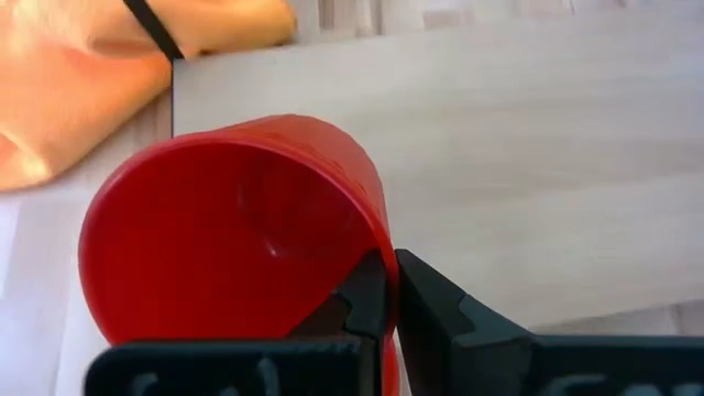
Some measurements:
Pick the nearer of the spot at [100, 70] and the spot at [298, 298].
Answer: the spot at [298, 298]
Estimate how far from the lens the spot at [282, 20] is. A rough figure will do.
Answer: about 10 in
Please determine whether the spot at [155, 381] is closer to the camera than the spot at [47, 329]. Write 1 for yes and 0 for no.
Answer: 1
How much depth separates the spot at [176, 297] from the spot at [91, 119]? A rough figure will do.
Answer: about 5 in
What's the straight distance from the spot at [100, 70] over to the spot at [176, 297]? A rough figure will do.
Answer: about 8 in
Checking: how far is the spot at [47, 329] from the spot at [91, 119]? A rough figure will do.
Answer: about 6 in
